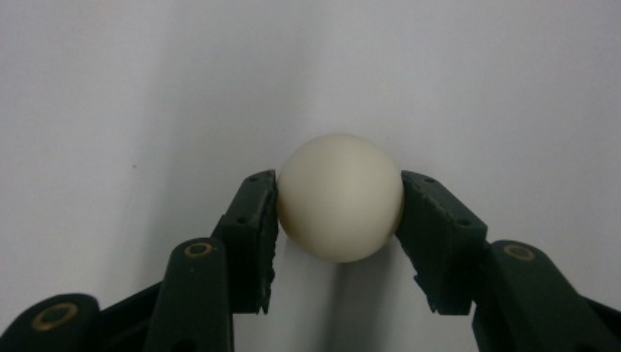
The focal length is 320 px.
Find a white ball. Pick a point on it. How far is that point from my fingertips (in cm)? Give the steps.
Where the fingertips would meet: pixel (337, 197), depth: about 11.4 cm
White ball: pixel (339, 203), depth: about 7.5 cm
Ahead = object depth - fingertip depth = 7.5 - 11.4 = -3.9 cm
Right of the fingertips: about -0.3 cm
Down from the fingertips: about -0.1 cm
Total distance = sqrt(ahead^2 + right^2 + down^2) = sqrt((-3.9)^2 + (-0.3)^2 + (-0.1)^2) = 3.9 cm
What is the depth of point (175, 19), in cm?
13.9
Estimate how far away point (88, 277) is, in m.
0.13
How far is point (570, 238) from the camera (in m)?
0.12
